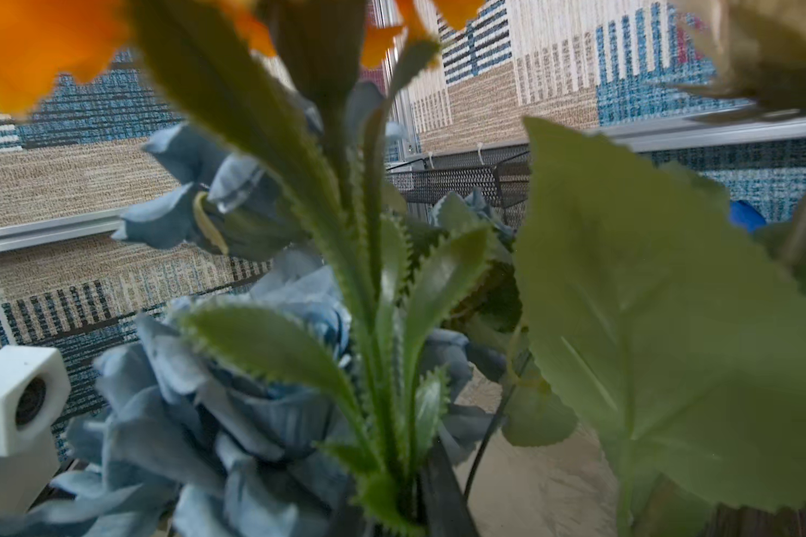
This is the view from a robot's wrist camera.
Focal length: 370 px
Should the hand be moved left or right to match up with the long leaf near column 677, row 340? Right.
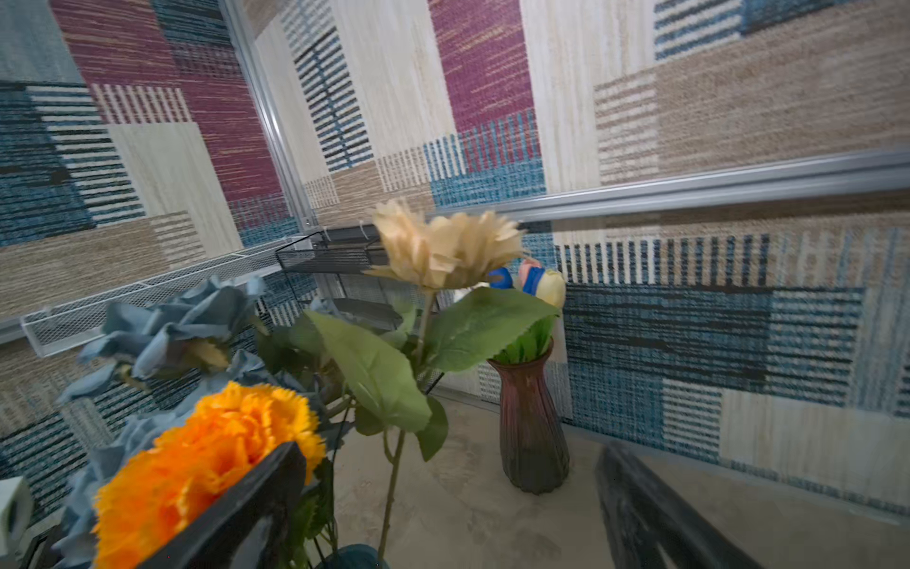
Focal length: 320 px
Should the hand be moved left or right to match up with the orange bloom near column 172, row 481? Left.
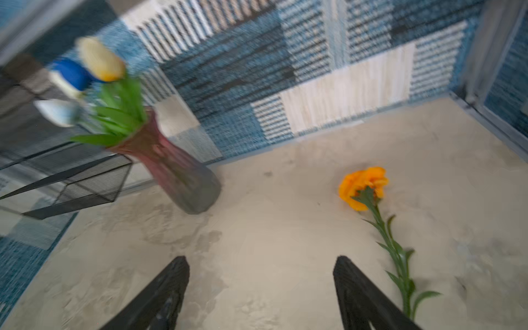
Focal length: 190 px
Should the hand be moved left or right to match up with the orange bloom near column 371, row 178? Right.
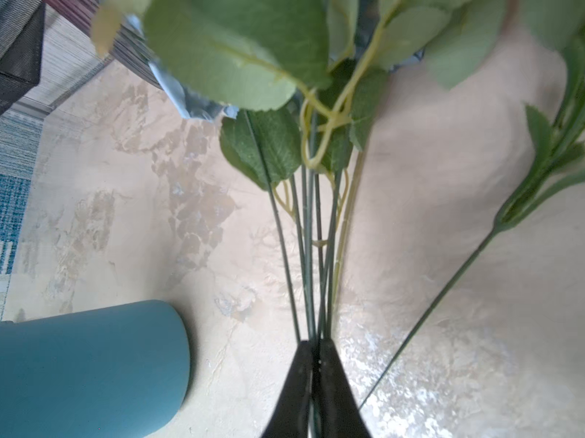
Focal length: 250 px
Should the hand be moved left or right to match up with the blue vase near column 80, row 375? Left.
